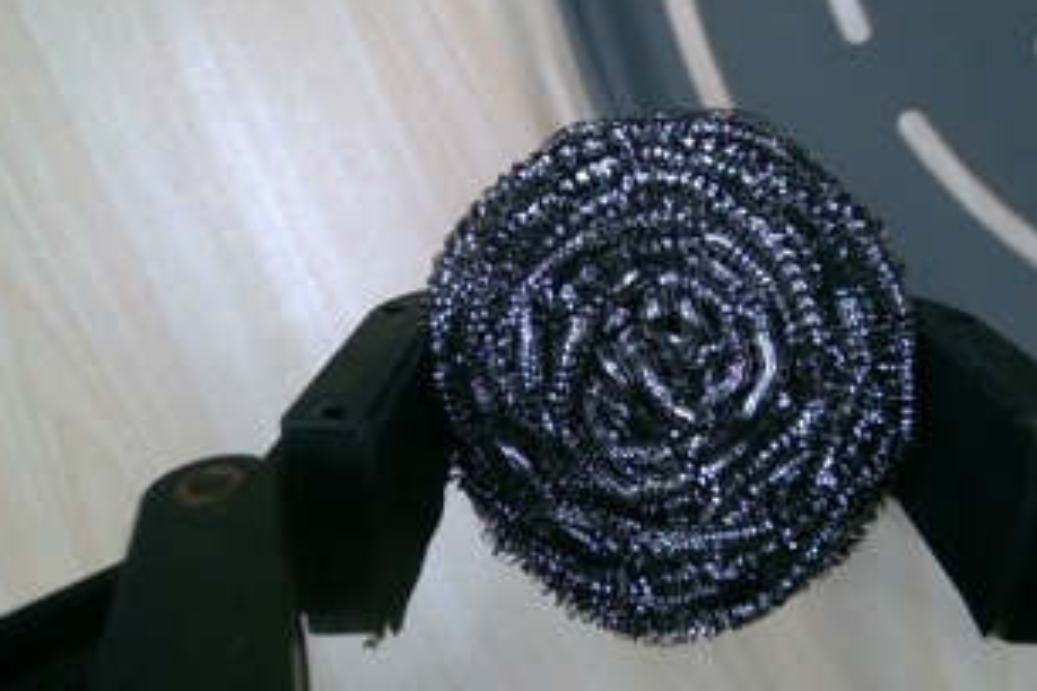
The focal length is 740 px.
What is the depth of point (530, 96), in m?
0.195
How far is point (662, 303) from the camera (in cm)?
6.9
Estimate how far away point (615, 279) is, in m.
0.071
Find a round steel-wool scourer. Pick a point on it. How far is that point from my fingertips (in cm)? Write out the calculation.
Where the fingertips would meet: pixel (650, 327), depth ≈ 11.2 cm
Round steel-wool scourer: pixel (669, 306), depth ≈ 6.9 cm
Ahead = object depth - fingertip depth = 6.9 - 11.2 = -4.3 cm
Right of the fingertips ≈ -0.2 cm
Down from the fingertips ≈ -0.4 cm
Straight-line distance = sqrt(ahead^2 + right^2 + down^2) = sqrt((-4.3)^2 + (-0.2)^2 + (-0.4)^2) = 4.3 cm
